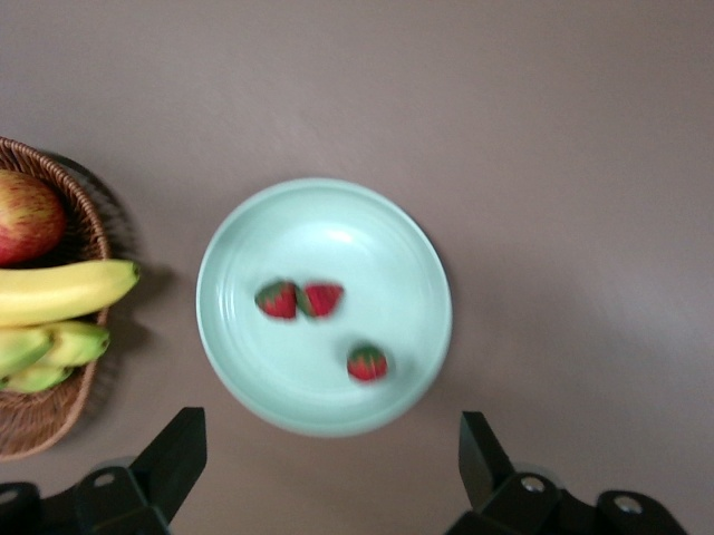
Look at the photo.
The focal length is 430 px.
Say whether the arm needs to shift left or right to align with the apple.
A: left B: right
A
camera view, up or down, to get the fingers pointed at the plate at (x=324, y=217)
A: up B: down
A
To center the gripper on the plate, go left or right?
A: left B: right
A
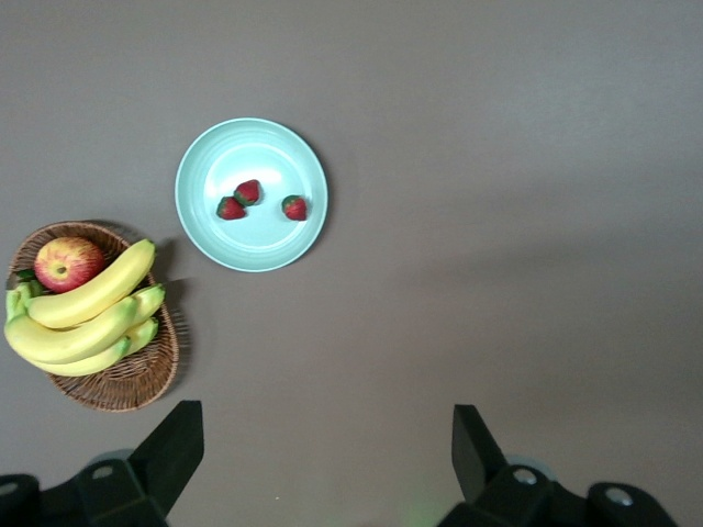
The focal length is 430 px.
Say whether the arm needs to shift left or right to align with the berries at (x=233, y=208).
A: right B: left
B
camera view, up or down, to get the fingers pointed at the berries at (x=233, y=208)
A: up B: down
A
